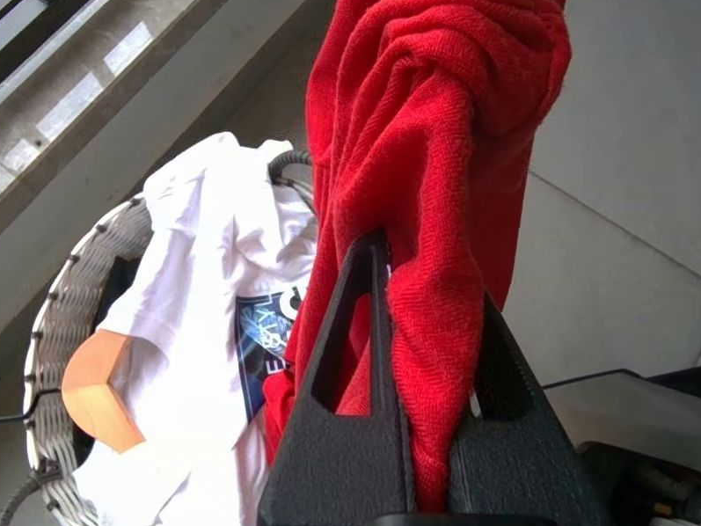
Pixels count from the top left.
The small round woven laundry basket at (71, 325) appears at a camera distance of 573 millimeters.
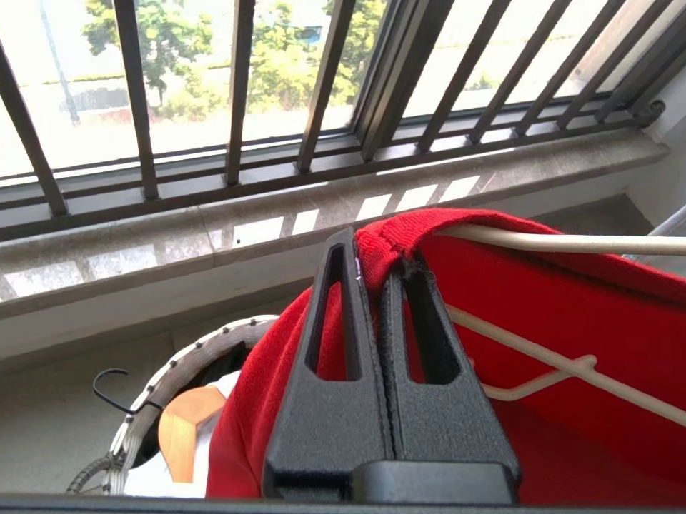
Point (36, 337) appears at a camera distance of 734 millimeters.
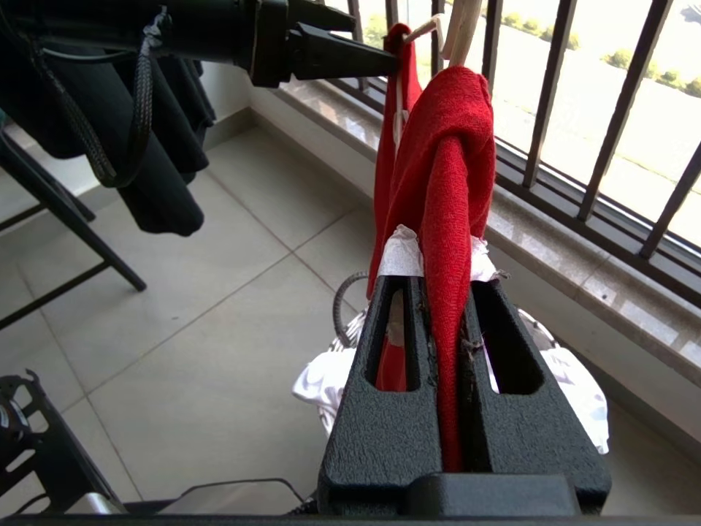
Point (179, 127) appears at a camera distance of 674 millimeters.
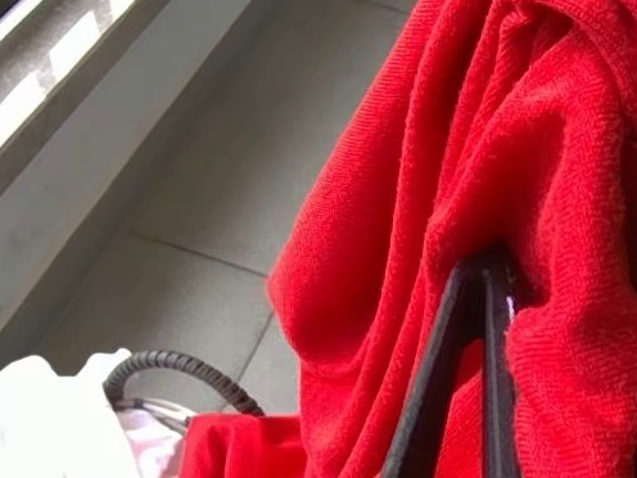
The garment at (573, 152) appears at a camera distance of 100 millimeters.
